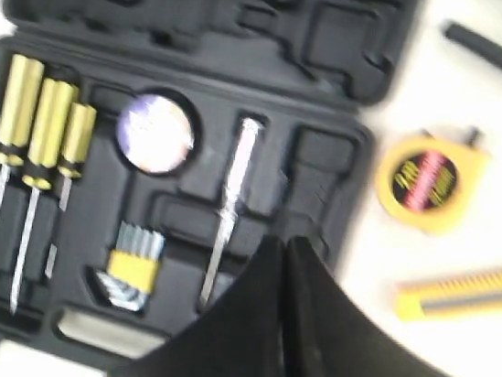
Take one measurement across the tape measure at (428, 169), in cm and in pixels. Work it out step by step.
Real span ≈ 5.4 cm
Endpoints: (389, 152), (473, 190)
Span in pixels = √((473 − 389)² + (190 − 152)²) = 92 px
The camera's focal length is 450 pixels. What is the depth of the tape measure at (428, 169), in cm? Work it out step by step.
Depth = focal length × real span ÷ span in pixels = 450 × 5.4 ÷ 92 = 26.4 cm
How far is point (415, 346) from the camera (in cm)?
31.2
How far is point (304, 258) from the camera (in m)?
0.102
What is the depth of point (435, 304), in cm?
30.2
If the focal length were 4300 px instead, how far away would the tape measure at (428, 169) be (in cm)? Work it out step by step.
Depth = focal length × real span ÷ span in pixels = 4300 × 5.4 ÷ 92 = 252.4 cm
